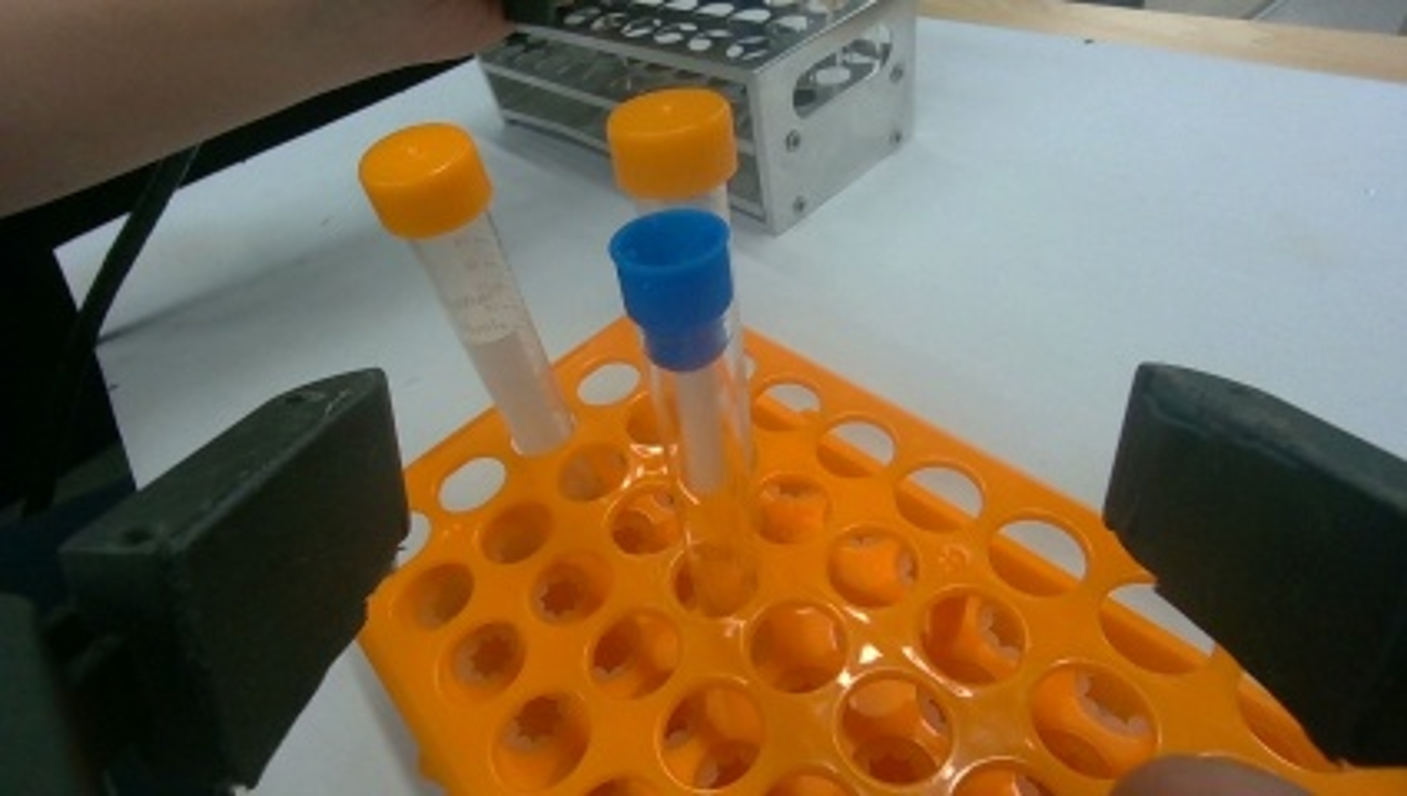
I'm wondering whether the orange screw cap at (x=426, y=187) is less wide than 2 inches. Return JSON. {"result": true}
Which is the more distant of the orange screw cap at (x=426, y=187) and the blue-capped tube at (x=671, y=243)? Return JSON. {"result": "orange screw cap"}
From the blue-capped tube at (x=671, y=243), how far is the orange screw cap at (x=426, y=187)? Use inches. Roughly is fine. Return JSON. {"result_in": 2}
